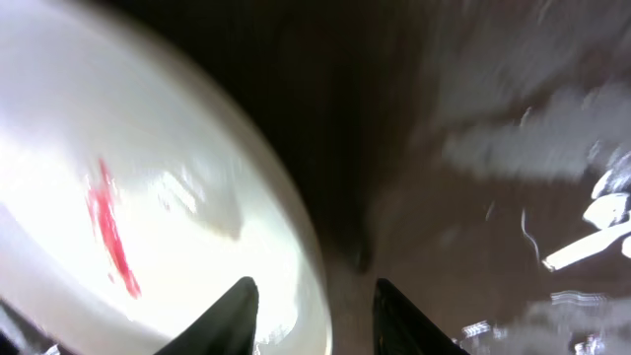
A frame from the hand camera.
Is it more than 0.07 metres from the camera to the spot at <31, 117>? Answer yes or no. Yes.
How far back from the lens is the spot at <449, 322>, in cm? Roughly 10.8 centimetres.
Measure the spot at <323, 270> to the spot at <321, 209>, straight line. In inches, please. Roughly 1.1 inches.
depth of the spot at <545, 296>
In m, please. Roughly 0.091 metres.
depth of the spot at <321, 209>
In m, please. Roughly 0.101 metres.
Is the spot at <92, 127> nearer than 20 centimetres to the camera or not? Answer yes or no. Yes.
